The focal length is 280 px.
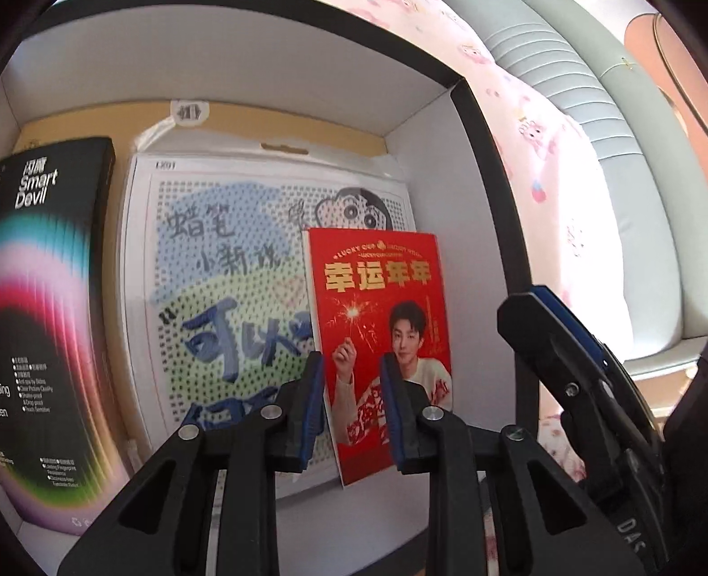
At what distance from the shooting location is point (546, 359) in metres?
0.087

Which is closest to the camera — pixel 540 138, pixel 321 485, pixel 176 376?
pixel 176 376

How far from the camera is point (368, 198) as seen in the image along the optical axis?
187mm

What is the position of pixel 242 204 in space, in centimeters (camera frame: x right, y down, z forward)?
(-6.0, -4.6, 13.6)

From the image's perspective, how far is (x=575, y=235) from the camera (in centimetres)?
31.2

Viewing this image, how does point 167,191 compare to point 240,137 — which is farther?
point 240,137

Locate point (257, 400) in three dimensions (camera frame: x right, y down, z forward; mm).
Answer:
(-48, 57, 125)

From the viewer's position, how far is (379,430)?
150mm

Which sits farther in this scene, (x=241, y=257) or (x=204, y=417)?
(x=241, y=257)

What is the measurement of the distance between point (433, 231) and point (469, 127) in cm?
8.3

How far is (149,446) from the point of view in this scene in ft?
0.287

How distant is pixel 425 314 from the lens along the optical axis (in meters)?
0.181

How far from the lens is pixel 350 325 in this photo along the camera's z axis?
0.152 meters

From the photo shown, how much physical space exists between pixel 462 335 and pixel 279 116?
0.653ft

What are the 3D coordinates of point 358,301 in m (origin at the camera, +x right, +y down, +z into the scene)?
(0.003, 0.007, 0.156)

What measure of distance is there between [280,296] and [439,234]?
12.2 centimetres

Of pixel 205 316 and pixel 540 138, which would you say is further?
pixel 540 138

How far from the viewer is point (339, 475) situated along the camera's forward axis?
5.37 inches

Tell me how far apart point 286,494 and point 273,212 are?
0.523 ft

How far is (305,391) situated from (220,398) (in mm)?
55

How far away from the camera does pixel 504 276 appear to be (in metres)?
0.152

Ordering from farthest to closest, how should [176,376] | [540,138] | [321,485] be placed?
[540,138] → [321,485] → [176,376]

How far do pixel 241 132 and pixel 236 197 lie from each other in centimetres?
4.8
